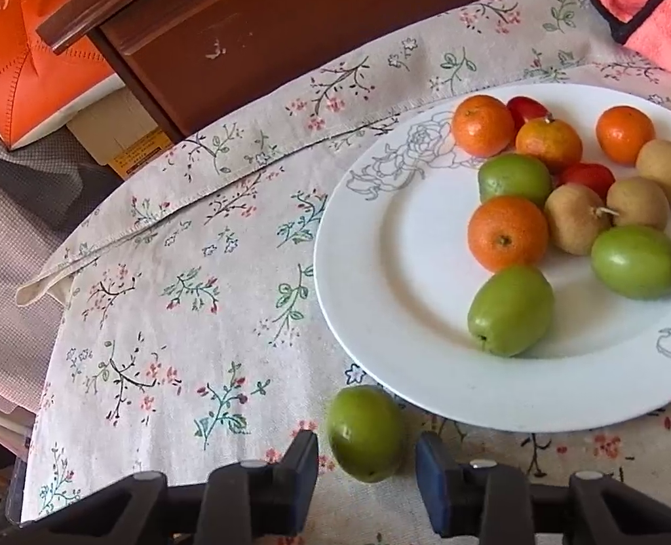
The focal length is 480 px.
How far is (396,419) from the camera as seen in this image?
0.151 m

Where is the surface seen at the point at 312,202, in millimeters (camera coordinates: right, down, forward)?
(-13, -41, 279)

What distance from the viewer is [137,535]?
0.062m

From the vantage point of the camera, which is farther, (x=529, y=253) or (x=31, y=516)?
(x=31, y=516)

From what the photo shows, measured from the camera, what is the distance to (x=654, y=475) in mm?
122

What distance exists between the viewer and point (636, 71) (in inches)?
10.06

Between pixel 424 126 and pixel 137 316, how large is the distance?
0.205 m

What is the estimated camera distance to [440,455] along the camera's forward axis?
4.26 inches

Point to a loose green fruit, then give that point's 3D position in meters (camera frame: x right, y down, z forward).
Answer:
(365, 433), at (0.009, 0.049, 0.144)

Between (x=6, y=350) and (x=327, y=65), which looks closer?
(x=327, y=65)

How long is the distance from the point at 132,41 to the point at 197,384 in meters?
0.241

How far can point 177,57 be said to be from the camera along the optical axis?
0.311 m

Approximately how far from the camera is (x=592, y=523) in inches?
2.45

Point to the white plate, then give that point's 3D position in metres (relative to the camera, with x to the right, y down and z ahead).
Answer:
(395, 281), at (0.026, 0.004, 0.208)

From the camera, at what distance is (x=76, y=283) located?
1.156ft

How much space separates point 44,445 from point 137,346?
0.323 feet

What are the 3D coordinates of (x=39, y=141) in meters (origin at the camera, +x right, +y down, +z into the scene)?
(-0.318, -0.148, 0.443)

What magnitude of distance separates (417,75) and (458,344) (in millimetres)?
199

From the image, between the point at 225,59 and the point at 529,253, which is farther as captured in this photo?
the point at 225,59
